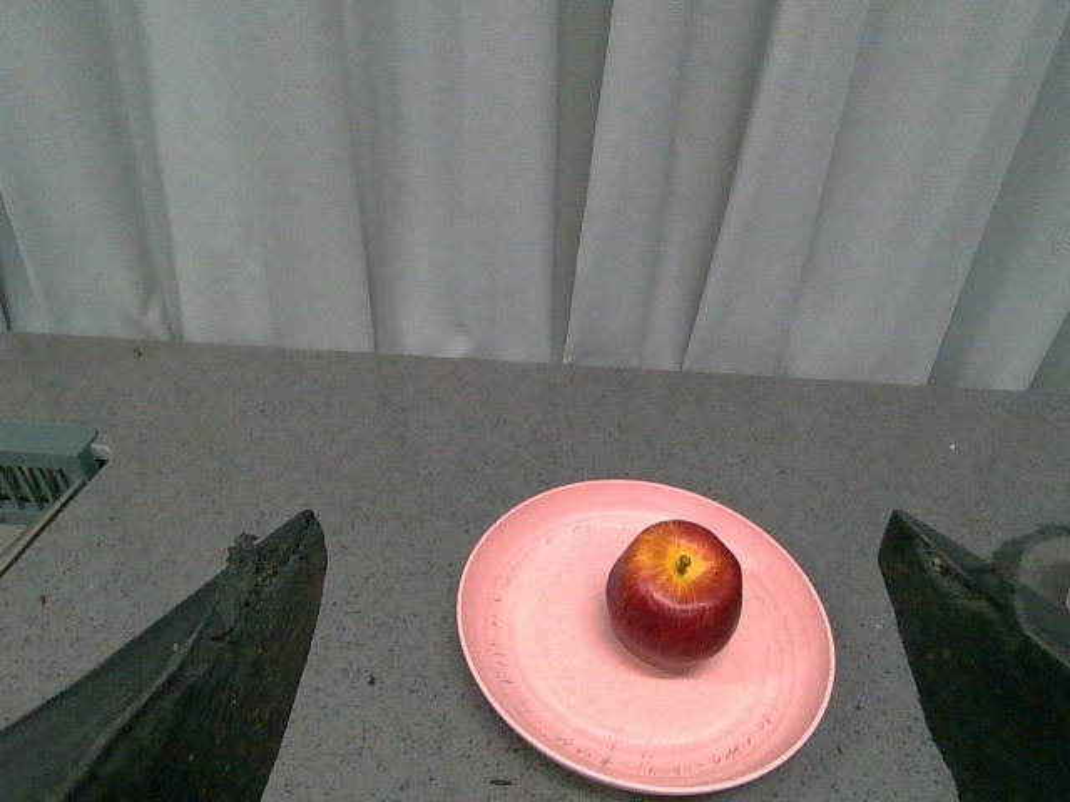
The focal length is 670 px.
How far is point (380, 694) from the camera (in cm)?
37.9
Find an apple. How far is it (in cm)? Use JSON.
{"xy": [674, 585], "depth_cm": 36.6}
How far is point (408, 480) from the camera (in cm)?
53.7
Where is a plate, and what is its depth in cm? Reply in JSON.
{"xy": [637, 727], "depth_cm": 36.8}
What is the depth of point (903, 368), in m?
0.710
